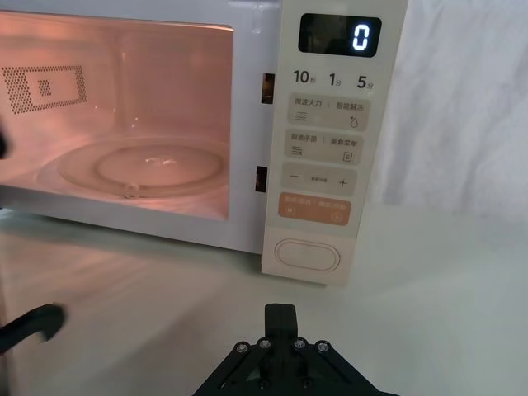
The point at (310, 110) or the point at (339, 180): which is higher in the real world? The point at (310, 110).
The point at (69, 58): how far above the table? 17.1 centimetres.
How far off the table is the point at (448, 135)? 10.3 centimetres.
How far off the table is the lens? 20.9 centimetres.
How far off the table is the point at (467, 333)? 0.0 centimetres.
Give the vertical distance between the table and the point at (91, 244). 0.0 centimetres.
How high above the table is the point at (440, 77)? 19.0 centimetres.
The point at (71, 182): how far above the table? 5.0 centimetres.
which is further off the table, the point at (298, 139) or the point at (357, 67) The point at (357, 67).
